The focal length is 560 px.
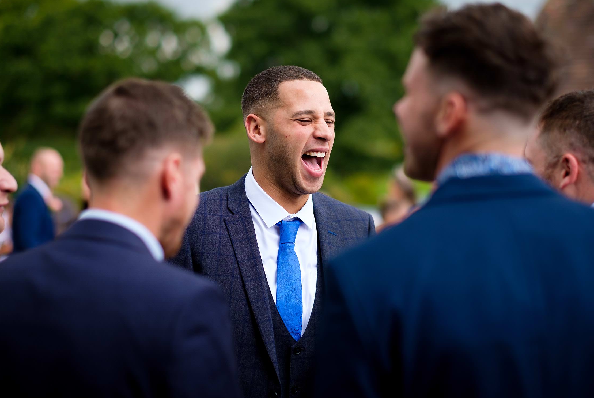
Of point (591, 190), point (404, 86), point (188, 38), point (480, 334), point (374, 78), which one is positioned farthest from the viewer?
point (188, 38)

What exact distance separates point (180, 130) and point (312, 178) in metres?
1.64

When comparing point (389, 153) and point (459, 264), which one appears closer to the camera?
point (459, 264)

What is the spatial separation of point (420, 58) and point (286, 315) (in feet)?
5.32

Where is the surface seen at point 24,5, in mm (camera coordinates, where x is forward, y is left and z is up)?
(39377, 19224, 13667)

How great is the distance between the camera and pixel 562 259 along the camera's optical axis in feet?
4.94

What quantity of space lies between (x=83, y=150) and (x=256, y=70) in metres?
30.1

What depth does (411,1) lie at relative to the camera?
3035 centimetres

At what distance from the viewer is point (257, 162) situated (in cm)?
342

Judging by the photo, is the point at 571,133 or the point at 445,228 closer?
the point at 445,228

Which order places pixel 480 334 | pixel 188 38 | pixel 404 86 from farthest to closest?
pixel 188 38 → pixel 404 86 → pixel 480 334

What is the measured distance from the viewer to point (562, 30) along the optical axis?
1295 centimetres

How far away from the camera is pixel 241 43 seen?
30.7 m

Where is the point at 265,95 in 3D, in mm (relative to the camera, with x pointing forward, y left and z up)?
(3458, 194, 639)

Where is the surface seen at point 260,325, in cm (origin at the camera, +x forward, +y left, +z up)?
(278, 18, -63)

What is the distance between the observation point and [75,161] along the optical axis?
32.5 meters

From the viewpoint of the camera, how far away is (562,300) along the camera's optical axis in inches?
58.0

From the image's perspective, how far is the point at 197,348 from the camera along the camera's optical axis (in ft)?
5.00

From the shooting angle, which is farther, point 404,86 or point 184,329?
point 404,86

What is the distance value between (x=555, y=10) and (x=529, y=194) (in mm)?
13716

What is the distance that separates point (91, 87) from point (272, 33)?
531 inches

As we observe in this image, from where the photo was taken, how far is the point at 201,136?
1.88 metres

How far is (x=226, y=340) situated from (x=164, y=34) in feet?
133
